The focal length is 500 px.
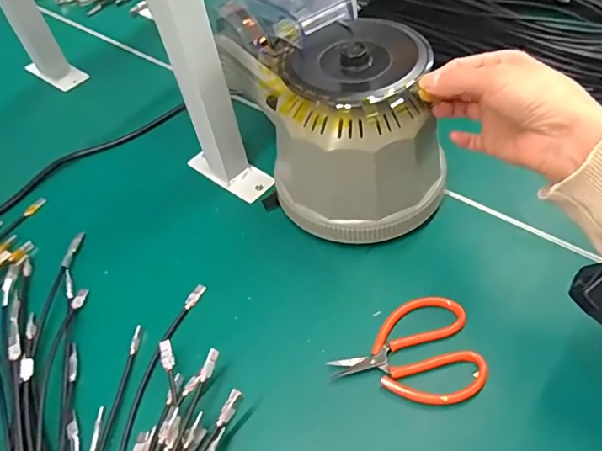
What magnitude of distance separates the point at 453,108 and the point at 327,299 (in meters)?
0.187

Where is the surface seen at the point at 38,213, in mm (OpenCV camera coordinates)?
(-267, -12, 532)

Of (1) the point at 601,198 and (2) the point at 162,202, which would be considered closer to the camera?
(1) the point at 601,198

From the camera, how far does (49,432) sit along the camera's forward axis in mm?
377

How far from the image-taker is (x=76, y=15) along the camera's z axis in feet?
2.592

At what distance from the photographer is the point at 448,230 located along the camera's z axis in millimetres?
450

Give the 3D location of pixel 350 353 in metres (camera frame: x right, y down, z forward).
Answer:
(0.040, 0.101, 0.391)

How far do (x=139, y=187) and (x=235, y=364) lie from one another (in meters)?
0.246

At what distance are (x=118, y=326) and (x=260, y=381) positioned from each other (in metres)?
0.138

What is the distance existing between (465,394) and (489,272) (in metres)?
0.114

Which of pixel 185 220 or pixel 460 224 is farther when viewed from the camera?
pixel 185 220

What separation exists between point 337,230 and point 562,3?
47.3 cm

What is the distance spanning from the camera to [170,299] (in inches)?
17.63

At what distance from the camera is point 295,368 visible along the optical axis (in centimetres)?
38.8

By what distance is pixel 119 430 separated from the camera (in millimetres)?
376

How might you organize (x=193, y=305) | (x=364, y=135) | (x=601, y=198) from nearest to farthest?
(x=601, y=198), (x=364, y=135), (x=193, y=305)

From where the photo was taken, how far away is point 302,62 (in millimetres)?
409

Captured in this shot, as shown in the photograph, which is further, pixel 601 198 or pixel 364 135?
pixel 364 135

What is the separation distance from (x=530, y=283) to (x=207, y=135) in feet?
1.035

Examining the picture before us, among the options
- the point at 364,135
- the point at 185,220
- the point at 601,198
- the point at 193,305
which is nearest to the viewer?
the point at 601,198

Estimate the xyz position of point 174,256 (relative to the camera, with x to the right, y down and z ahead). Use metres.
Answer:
(-0.117, 0.029, 0.477)

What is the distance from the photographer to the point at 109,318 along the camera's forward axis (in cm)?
44.0

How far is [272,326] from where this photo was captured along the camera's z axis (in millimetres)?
414
